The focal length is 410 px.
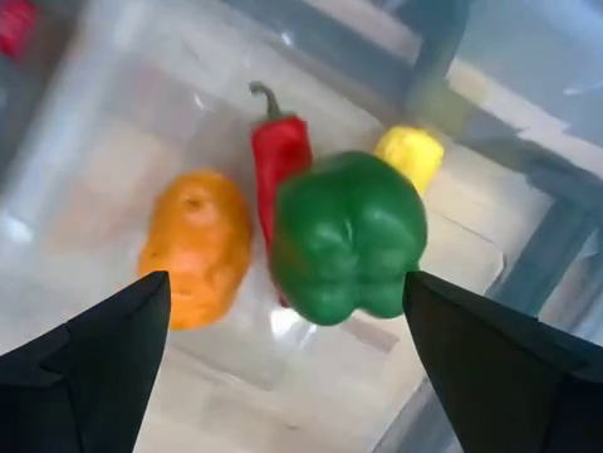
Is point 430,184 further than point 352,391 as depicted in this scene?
No

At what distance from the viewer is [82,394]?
0.198 feet

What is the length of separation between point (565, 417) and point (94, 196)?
26.1 cm

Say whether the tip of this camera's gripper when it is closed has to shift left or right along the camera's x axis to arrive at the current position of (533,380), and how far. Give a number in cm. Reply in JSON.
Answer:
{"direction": "right", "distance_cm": 3.7}

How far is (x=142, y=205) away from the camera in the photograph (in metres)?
0.260

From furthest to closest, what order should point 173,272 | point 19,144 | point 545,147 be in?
point 545,147
point 19,144
point 173,272

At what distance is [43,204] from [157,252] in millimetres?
101

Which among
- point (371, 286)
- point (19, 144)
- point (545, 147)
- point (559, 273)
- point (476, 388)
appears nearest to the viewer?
point (476, 388)

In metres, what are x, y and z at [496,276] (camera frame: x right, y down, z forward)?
(0.140, 0.036, 0.312)

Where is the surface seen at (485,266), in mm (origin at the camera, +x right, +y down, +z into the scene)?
(131, 28, 309)

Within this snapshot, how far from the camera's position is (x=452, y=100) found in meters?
0.258

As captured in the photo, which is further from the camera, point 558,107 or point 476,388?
point 558,107

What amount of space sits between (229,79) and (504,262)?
231 mm

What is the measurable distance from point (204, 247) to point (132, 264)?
0.267 feet

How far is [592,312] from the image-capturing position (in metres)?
0.312

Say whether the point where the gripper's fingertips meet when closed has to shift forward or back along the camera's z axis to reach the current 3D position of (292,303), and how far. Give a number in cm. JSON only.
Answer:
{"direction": "forward", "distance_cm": 8.8}

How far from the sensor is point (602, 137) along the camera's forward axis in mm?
256

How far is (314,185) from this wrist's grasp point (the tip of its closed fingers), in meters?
0.087

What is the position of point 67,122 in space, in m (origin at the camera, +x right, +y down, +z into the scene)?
(-0.147, -0.065, 0.242)

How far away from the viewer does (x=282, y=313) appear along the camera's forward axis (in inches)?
11.42

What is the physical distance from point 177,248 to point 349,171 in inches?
3.83

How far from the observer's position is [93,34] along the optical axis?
0.235 m

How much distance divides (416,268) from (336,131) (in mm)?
122

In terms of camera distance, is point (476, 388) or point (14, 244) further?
point (14, 244)

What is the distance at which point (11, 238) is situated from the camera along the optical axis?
0.250m

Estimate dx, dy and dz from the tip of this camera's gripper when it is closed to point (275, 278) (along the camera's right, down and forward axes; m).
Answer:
(-0.013, 0.008, 0.097)

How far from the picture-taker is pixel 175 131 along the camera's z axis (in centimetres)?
25.4
